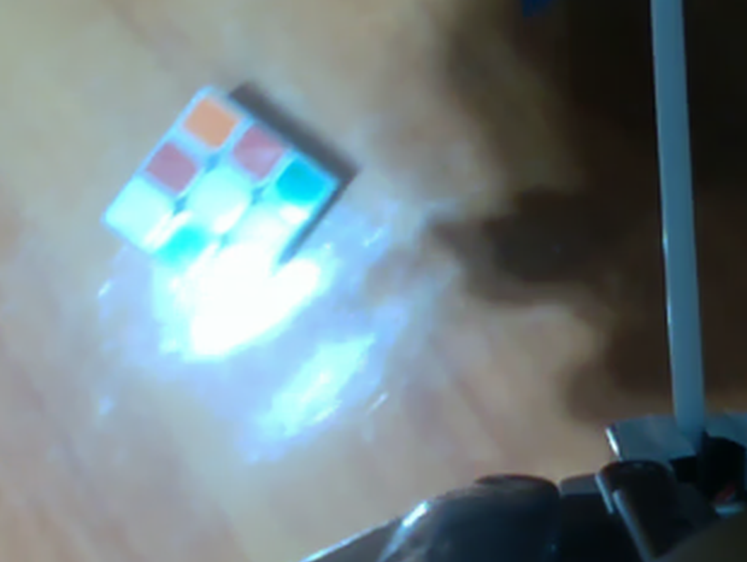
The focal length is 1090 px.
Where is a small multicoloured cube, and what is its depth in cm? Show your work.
Location: (230, 186)
Endpoints: (176, 263), (275, 130)
Span in the image = √((275 - 176)² + (263 - 130)²) = 166 px
Actual span ≈ 5.6 cm
Distance from the camera = focal length × actual span / span in the image = 1090 × 5.6 / 166 = 36.8 cm
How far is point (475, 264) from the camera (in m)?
0.431
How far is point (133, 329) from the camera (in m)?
0.418
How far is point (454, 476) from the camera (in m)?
0.433
